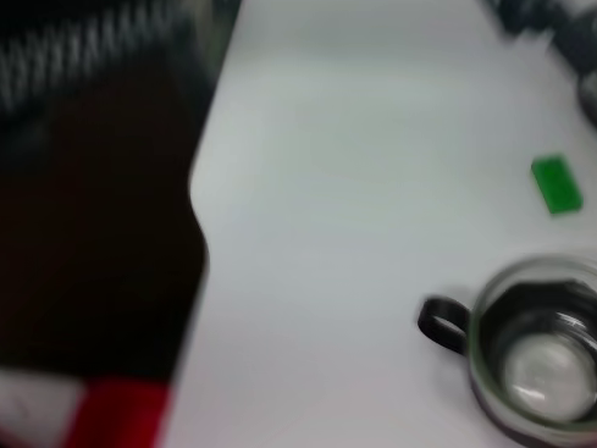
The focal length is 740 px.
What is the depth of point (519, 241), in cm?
38.4
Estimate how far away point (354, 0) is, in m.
0.519
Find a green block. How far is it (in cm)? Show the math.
Pixel: (556, 184)
Endpoints: (540, 192), (573, 177)
Apparent size = √((573 − 540)² + (192 − 177)²) = 36 px
Physical size ≈ 2.0 cm
Distance = focal length × physical size ÷ apparent size = 740 × 2.0 ÷ 36 = 41.1 cm
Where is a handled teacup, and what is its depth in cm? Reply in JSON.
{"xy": [556, 361], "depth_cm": 34.4}
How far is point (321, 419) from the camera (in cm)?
34.2
